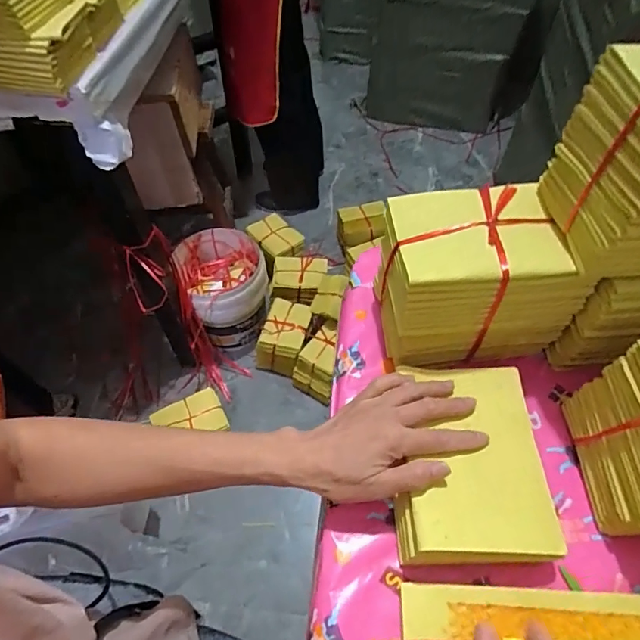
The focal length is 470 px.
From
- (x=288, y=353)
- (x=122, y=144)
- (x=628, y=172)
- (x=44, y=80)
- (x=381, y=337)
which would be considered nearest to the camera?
(x=628, y=172)

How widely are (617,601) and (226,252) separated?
1133 millimetres

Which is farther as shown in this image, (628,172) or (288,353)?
(288,353)

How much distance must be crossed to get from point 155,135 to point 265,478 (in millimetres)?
966

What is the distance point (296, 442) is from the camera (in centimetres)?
39.3

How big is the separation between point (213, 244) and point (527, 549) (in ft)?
3.640

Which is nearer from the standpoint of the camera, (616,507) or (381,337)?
(616,507)

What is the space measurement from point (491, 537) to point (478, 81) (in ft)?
6.090

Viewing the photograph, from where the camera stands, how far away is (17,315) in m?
1.284

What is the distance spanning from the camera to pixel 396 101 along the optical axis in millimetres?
1856

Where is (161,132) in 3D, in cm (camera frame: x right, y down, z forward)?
(-36.5, -43.3, 109.0)

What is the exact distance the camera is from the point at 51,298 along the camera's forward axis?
4.433 ft

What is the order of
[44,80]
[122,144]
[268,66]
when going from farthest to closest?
1. [268,66]
2. [122,144]
3. [44,80]

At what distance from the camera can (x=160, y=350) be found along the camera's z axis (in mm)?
1447

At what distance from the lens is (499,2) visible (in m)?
1.498

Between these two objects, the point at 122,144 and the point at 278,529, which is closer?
the point at 122,144

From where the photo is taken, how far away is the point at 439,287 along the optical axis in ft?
1.280

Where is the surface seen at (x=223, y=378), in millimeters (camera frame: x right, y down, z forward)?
(-273, 166, 1341)

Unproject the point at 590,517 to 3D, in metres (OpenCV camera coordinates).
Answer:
(0.234, 0.171, 0.410)

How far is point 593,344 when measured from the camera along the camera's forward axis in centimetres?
43.8

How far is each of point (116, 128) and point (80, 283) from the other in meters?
0.737

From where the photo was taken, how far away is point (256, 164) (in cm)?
176.8

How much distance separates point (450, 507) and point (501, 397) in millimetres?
117
